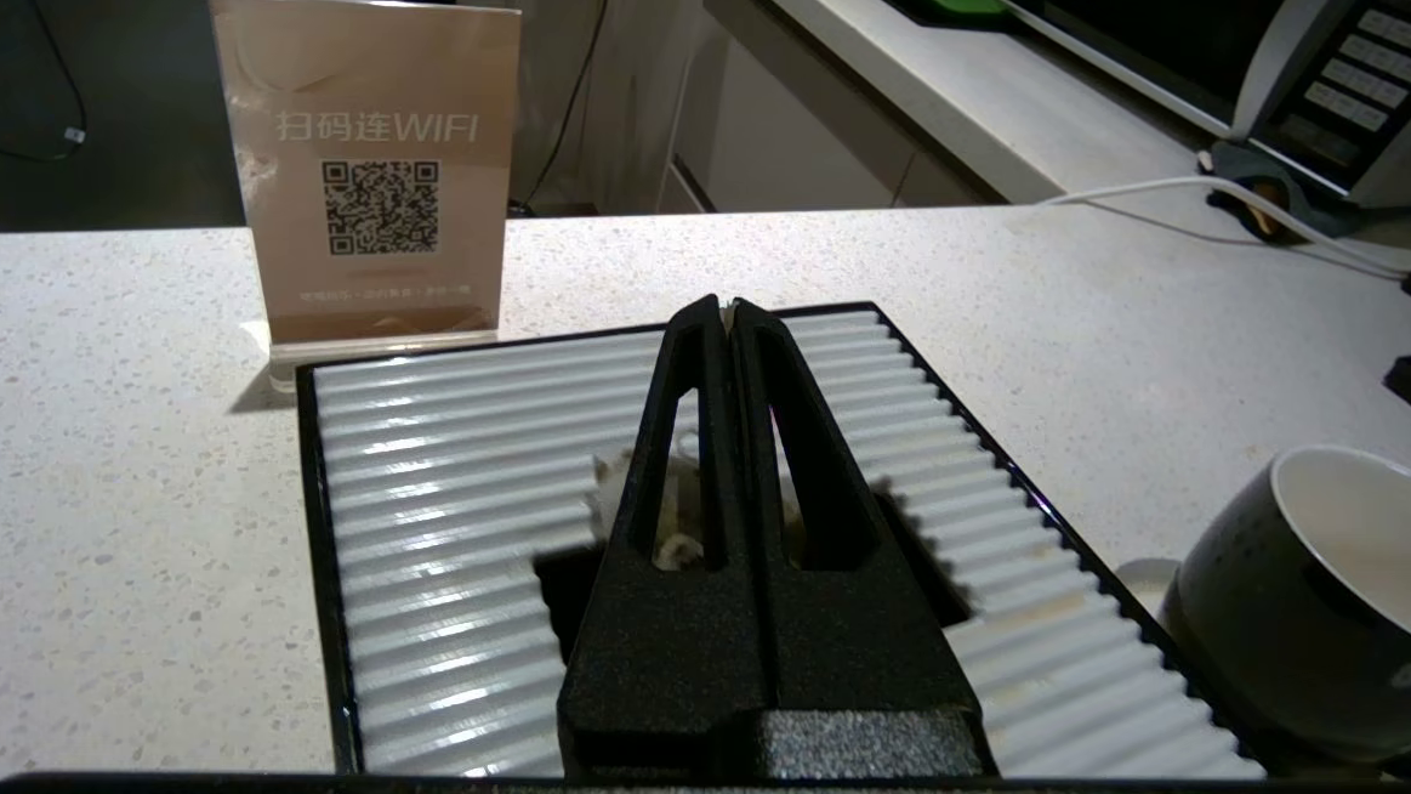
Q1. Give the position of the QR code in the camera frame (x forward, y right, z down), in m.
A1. (0.313, -0.112, -0.072)

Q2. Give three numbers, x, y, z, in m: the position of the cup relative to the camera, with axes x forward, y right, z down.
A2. (0.247, 0.199, 0.077)

